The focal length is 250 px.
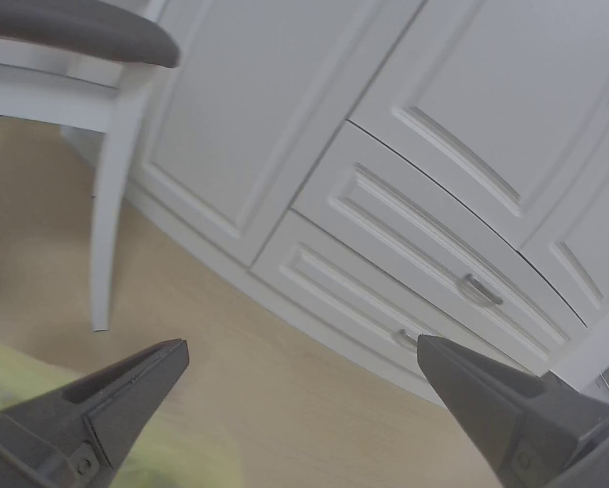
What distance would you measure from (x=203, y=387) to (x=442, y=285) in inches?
18.35

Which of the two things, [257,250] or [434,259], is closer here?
[434,259]

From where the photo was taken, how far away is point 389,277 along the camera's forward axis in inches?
18.46

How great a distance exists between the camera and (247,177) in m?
0.454

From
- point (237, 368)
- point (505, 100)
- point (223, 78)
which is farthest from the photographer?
point (237, 368)

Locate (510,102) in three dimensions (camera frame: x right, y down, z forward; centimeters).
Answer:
(33.1, -21.4, 28.9)

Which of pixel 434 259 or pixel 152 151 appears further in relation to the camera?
pixel 152 151

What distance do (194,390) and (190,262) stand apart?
0.299 metres

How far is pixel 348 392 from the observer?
21.02 inches

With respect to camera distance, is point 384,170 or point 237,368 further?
point 237,368

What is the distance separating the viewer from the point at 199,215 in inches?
20.43

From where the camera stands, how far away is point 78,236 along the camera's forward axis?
421mm

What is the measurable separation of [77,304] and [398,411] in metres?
0.735

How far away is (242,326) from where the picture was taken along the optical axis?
1.731ft

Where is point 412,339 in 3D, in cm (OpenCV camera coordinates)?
(23.6, 21.3, 51.8)

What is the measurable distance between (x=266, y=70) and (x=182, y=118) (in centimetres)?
20.3

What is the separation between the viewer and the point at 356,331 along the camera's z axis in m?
0.549

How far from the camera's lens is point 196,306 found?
49.6cm

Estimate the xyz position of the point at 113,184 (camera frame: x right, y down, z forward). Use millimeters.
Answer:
(-186, -54, 201)

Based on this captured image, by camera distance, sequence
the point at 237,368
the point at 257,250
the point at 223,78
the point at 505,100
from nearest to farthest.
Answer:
the point at 505,100, the point at 223,78, the point at 237,368, the point at 257,250

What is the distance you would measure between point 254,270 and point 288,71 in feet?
1.305

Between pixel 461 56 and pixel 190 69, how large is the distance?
1.566ft

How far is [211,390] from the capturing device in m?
0.388
